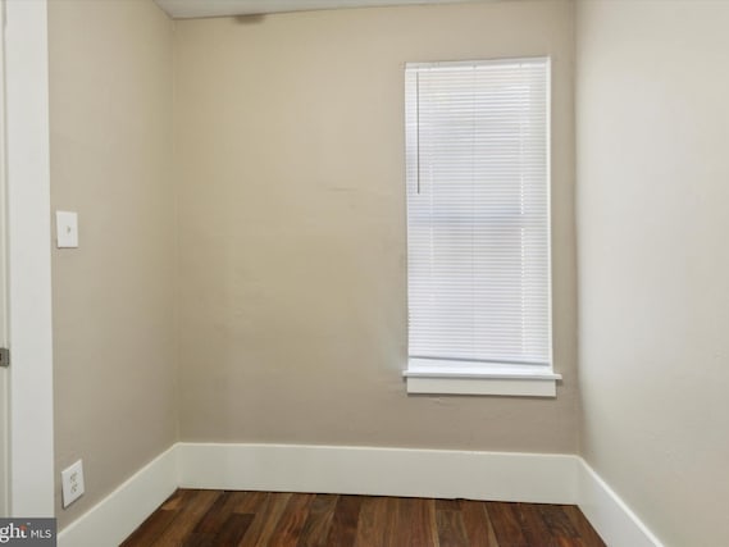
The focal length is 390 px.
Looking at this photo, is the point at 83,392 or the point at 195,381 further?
the point at 195,381

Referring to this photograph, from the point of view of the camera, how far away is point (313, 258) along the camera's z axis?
193cm

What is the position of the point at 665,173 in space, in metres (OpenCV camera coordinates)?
(0.91, -0.30, 1.16)

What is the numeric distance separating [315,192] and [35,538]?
159cm

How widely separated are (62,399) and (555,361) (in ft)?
6.40

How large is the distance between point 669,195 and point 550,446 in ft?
4.02

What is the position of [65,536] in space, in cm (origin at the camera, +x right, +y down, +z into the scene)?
(-101, 89, 137)

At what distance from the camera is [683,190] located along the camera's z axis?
1081 millimetres

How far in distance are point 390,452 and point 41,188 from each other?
1698 mm

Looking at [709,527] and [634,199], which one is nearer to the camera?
[709,527]

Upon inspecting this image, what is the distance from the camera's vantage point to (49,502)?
1.30 metres

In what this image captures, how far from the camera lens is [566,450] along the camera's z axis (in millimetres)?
1790

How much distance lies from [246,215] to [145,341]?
728 mm

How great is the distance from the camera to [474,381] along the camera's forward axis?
5.99ft

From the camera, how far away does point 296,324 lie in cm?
195

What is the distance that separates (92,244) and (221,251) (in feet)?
1.85

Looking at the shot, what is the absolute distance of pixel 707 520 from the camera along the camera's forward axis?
39.8 inches

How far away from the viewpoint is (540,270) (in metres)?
1.83

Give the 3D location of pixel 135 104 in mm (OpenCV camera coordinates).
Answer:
(-986, -729, 1737)

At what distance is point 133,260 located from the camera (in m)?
1.73

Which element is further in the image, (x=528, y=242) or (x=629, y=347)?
(x=528, y=242)

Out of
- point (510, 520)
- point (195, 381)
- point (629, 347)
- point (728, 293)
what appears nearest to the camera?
point (728, 293)

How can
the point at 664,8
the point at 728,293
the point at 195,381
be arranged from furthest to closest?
the point at 195,381 > the point at 664,8 > the point at 728,293
